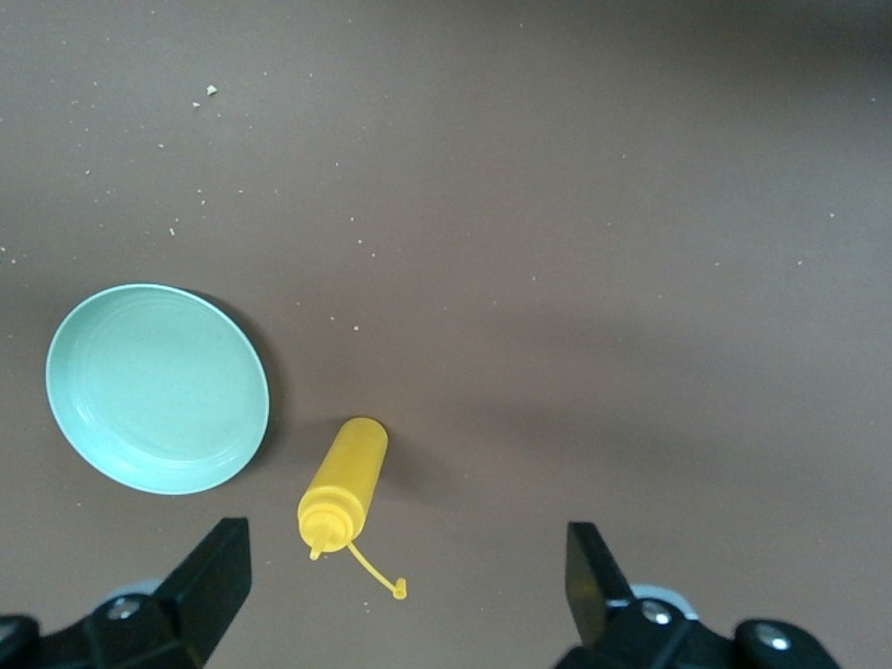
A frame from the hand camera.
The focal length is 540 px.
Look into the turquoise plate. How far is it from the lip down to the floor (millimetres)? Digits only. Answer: 21
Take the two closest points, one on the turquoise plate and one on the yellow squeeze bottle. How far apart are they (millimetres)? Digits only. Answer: 69
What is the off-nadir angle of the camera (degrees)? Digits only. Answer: 15
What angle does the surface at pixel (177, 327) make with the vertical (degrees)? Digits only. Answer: 86
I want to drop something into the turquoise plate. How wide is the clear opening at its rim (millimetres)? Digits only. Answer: 188
